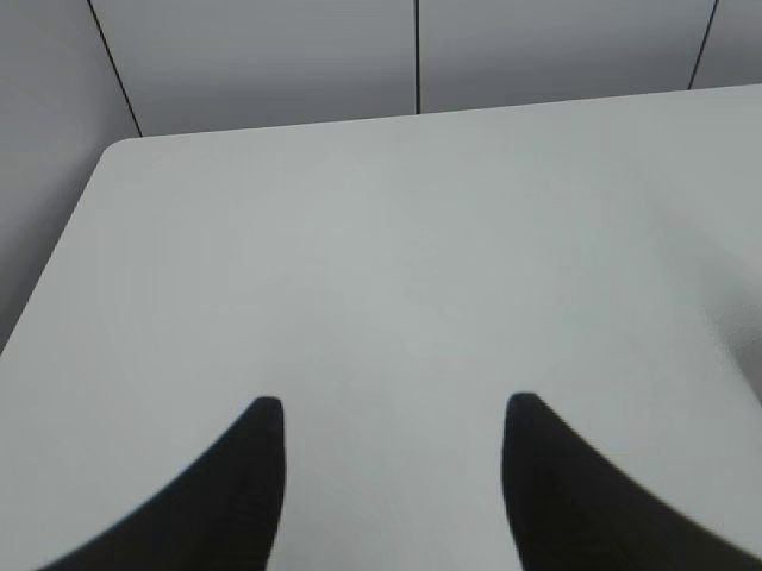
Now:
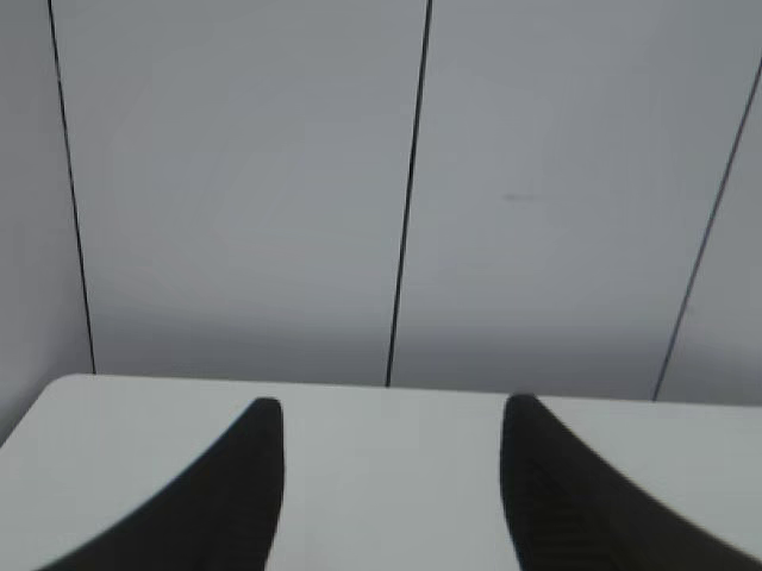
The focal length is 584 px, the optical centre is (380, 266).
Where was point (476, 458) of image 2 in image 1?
[506, 163]
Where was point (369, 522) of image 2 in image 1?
[411, 220]
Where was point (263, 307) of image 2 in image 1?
[285, 55]
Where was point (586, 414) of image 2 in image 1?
[615, 117]
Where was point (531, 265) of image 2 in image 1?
out of view
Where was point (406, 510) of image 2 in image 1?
[443, 208]
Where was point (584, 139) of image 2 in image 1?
out of view
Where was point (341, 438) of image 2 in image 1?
[377, 162]
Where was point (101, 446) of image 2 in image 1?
[165, 190]
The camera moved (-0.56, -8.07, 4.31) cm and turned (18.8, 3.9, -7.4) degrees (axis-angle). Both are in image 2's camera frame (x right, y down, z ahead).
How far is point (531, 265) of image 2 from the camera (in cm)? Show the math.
Same point in image 1: out of view, so can't triangulate
Depth ≈ 71.7 cm
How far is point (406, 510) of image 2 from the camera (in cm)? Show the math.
Same point in image 1: (443, 208)
Lens distortion: small
With the camera's turn undone = (443, 208) rotated by (-18.8, -3.9, 7.4) degrees = (398, 408)
Disparity in y = 408 - 510 = -102 px
Pixels from centre = 408 - 266 = 142 px
Depth = (focal length * move down - pixels from centre * move ahead) / disparity = (584 * (-8.07) - 142 * 4.31) / (-102) = (-4712.88 - 612.02) / (-102) = -5324.9 / (-102) = 52.2 cm
